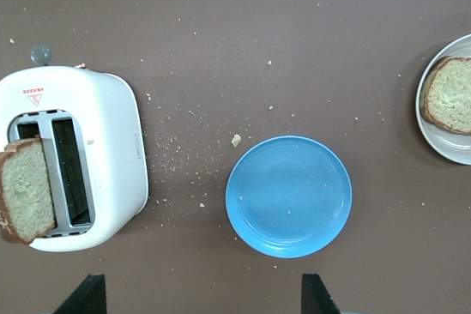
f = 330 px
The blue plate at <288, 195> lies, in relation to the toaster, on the right side of it in the image.
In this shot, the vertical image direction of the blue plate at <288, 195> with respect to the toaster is down.
